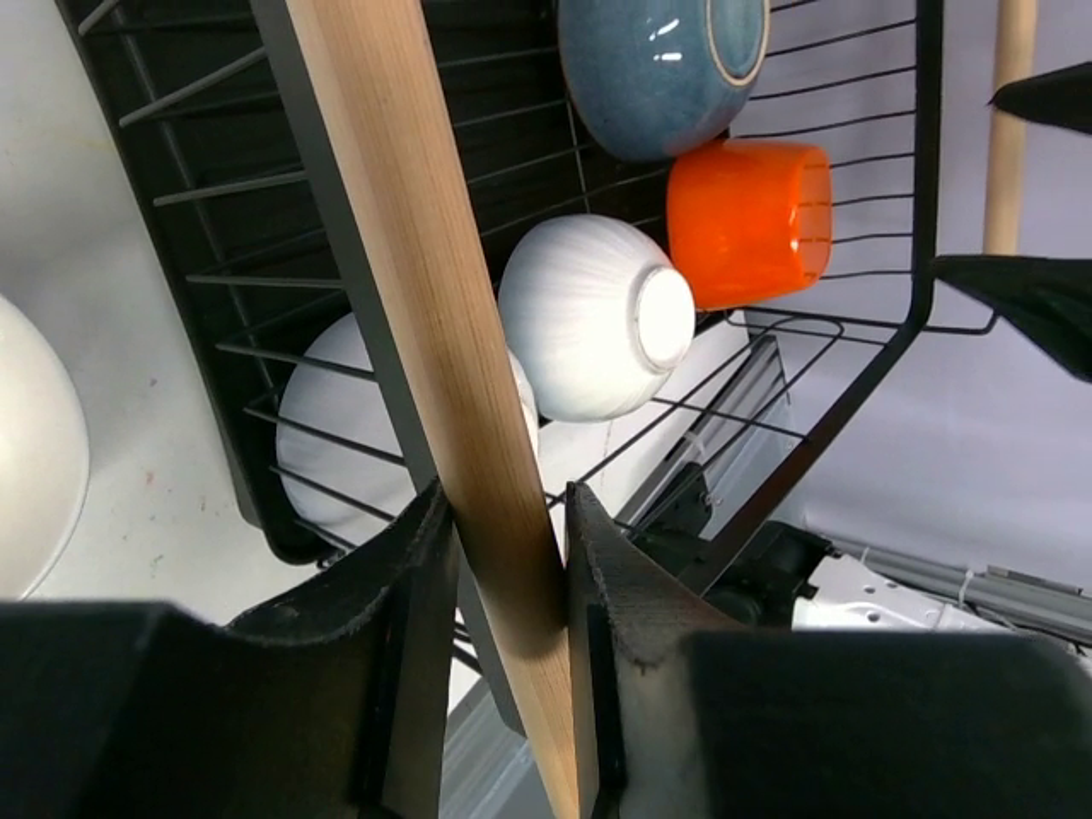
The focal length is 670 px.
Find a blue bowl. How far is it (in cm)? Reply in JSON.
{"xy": [661, 72], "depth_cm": 34.7}
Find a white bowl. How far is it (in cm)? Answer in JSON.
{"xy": [598, 307], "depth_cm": 32.3}
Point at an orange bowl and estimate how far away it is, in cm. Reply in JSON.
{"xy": [748, 200], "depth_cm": 39.2}
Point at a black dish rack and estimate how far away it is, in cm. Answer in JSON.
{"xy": [290, 226], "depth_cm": 28.6}
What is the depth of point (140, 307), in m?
0.276
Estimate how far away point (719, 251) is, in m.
0.409
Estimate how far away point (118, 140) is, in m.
0.236
